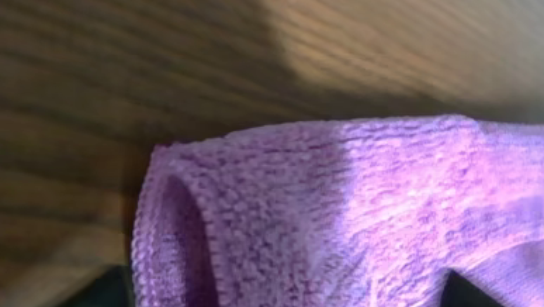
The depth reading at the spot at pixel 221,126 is 14.0 cm.
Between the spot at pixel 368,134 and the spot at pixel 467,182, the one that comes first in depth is the spot at pixel 368,134.
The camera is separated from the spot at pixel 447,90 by 22.9 cm.
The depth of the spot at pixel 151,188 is 11.1 cm.
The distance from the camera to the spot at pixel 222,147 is 10.5 cm.
